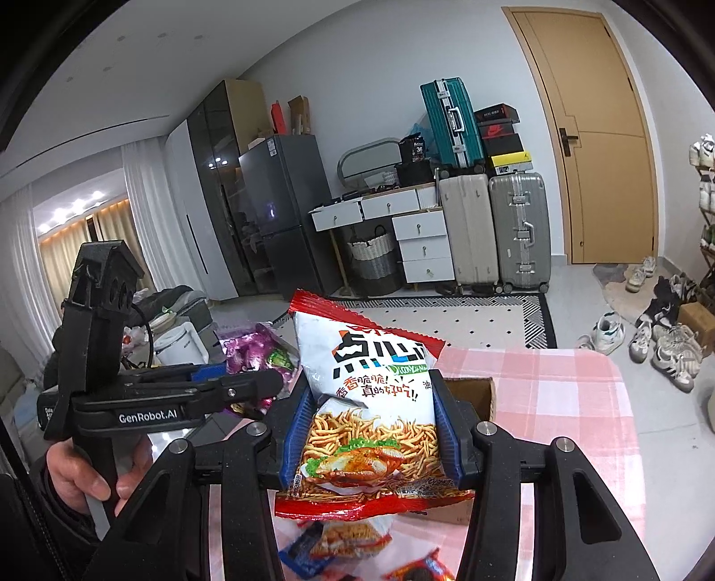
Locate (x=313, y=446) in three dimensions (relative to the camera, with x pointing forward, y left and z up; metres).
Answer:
(0.093, 0.021, -0.052)

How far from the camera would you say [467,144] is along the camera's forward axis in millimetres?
1650

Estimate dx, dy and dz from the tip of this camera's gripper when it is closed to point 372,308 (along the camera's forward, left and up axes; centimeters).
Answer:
(225.8, -2.3, 4.0)

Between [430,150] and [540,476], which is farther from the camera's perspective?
[430,150]

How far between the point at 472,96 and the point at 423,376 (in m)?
2.618

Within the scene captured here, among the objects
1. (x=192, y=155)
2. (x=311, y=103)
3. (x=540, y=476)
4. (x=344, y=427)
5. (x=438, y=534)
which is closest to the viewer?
(x=540, y=476)

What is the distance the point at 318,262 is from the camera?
265.0 cm

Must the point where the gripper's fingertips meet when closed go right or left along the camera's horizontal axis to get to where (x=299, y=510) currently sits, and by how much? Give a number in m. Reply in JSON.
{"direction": "left", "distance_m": 0.027}

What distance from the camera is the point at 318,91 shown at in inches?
87.69

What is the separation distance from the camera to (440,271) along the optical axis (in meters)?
2.191

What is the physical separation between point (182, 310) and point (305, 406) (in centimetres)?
232.4

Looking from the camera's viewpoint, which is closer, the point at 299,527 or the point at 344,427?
the point at 344,427

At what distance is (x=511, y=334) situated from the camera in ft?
5.014

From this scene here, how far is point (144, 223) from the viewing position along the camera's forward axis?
116.47 inches

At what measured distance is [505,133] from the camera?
1.572 meters

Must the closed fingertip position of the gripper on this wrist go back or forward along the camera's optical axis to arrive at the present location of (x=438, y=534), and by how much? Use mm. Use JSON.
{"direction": "forward", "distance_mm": 139}

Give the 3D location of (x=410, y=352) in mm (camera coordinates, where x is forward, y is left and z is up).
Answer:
(126, -19, -20)

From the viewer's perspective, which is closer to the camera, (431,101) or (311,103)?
(431,101)

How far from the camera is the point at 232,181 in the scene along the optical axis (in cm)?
272.6

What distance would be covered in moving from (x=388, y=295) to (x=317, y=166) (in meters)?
1.553

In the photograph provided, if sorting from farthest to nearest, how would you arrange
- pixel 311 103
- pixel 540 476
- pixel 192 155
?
1. pixel 192 155
2. pixel 311 103
3. pixel 540 476

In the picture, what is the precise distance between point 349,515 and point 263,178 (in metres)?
2.925

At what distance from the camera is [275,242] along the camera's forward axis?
2.751 m

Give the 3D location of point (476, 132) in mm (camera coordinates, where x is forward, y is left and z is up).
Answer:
(1589, -775, 1289)

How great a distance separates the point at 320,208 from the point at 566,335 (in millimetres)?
2187

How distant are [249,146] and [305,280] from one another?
162.2 cm

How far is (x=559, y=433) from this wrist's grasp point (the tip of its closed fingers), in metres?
0.417
